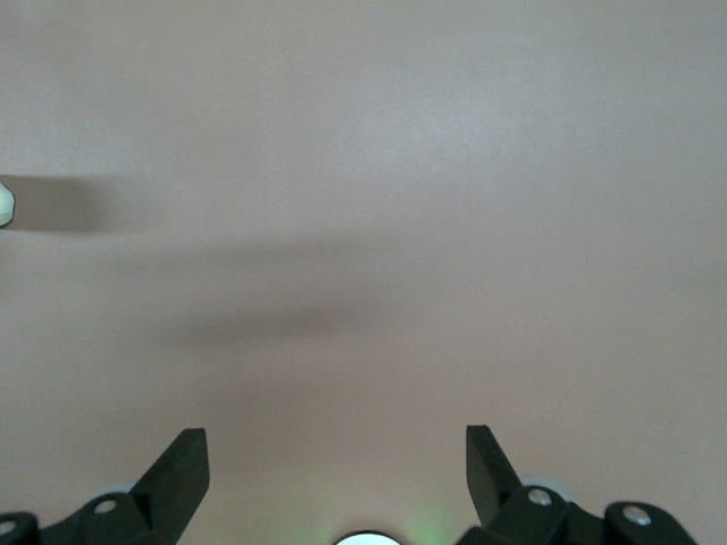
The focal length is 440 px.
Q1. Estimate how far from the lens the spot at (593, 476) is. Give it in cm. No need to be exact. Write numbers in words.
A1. Sixty-nine centimetres.

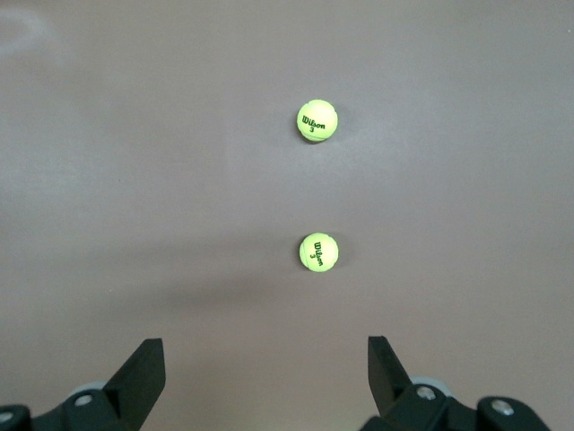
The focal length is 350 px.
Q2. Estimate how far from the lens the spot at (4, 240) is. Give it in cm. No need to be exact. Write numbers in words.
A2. Sixty-five centimetres.

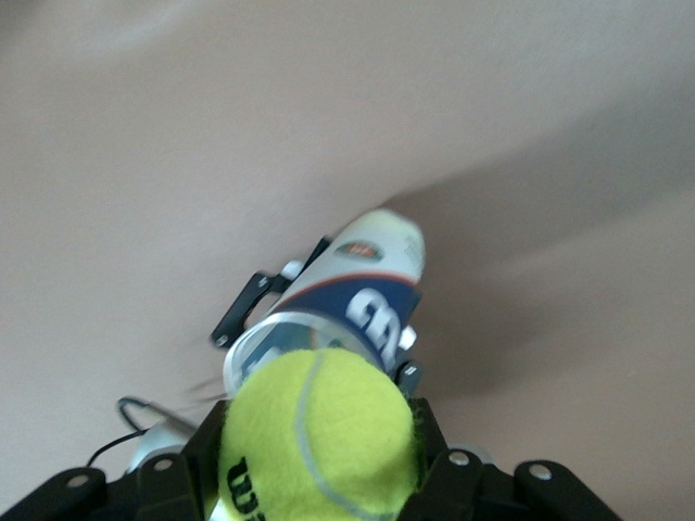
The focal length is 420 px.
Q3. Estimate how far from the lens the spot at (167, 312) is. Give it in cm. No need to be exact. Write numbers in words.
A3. Forty-five centimetres.

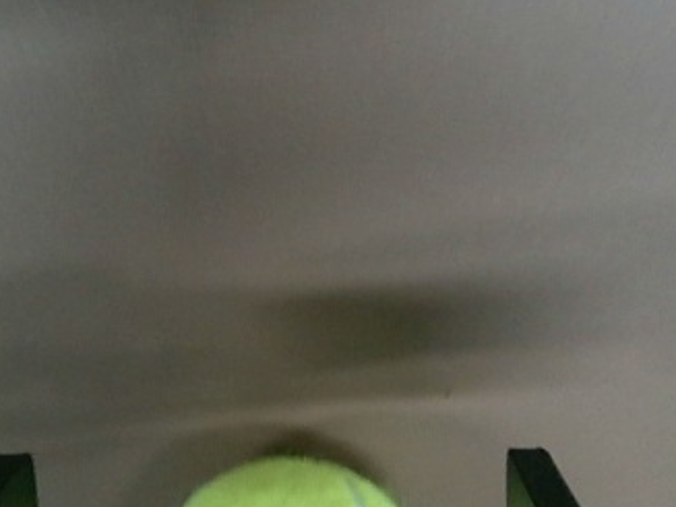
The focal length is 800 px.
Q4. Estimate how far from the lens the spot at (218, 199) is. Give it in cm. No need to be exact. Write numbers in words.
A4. Nineteen centimetres.

